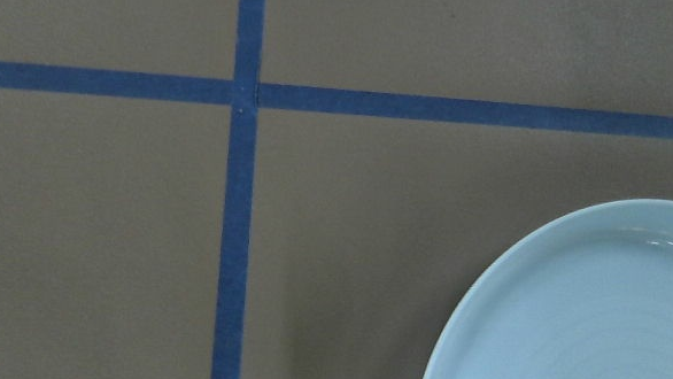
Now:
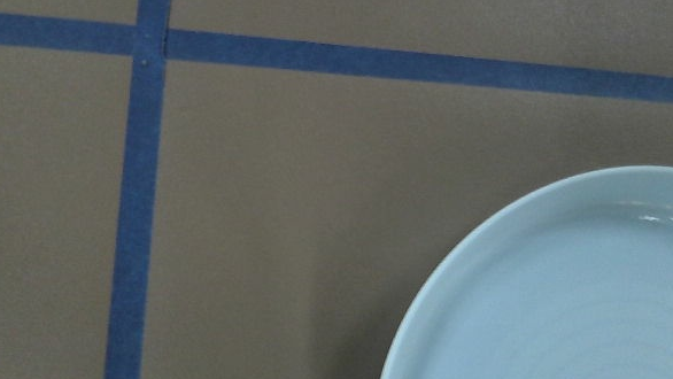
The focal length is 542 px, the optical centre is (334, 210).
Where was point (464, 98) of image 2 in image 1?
[502, 136]
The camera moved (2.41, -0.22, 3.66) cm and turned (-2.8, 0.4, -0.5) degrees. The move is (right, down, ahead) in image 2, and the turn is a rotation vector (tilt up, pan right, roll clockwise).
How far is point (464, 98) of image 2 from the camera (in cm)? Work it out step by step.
In image 1: (502, 136)
Lens distortion: small
Corrected for the turn = (502, 136) rotated by (2.8, -0.4, 0.5) degrees = (500, 110)
Disparity in x = 500 − 464 = 36 px
Pixels from centre = 500 − 334 = 166 px
Depth = (focal length × move right − pixels from centre × move ahead) / disparity = (542 × 2.41 − 166 × 3.66) / 36 = (1306.22 − 607.56) / 36 = 698.66 / 36 = 19.4 cm
